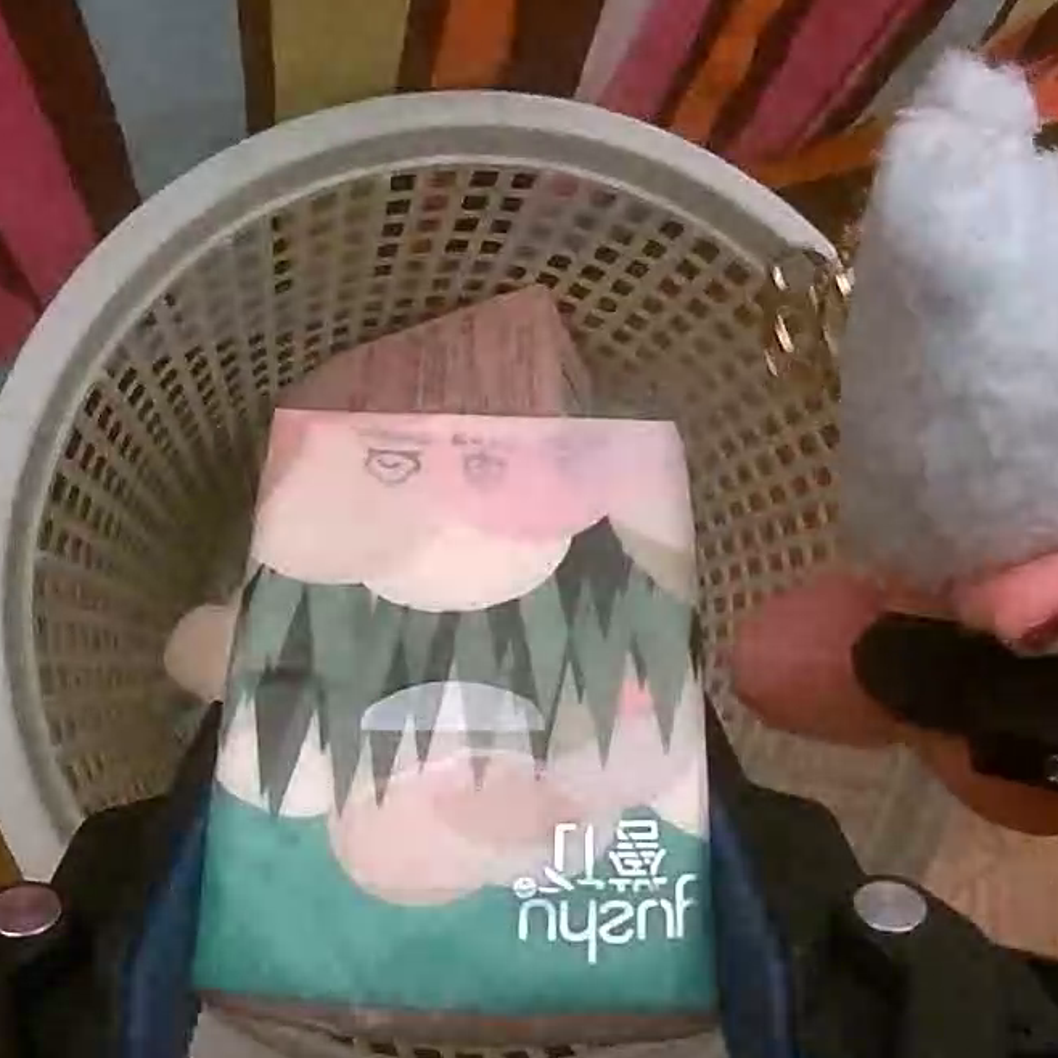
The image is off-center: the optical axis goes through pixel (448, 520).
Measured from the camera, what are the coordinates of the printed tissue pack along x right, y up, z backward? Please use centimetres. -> (0.1, -2.7, -8.9)
